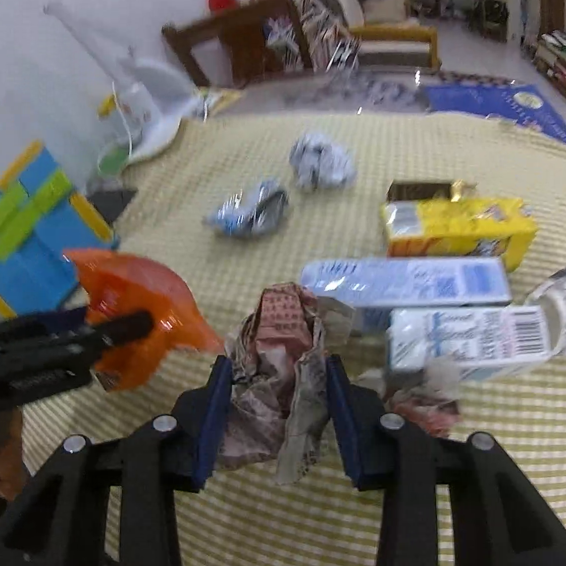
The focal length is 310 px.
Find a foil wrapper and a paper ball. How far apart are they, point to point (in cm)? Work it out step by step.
Foil wrapper: pixel (248, 209), depth ≈ 29.5 cm
Paper ball: pixel (321, 161), depth ≈ 30.0 cm
Difference in the image plane ≈ 9.1 cm
Depth difference = 30.0 - 29.5 = 0.5 cm
Total distance = sqrt(difference in the image plane^2 + depth difference^2) = sqrt(9.1^2 + 0.5^2) = 9.1 cm
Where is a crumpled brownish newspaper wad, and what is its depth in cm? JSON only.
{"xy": [281, 368], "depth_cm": 11.4}
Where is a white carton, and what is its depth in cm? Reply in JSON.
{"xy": [468, 343], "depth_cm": 15.8}
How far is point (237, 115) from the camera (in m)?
0.511
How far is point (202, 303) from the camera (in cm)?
28.9
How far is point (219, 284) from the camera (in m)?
0.296
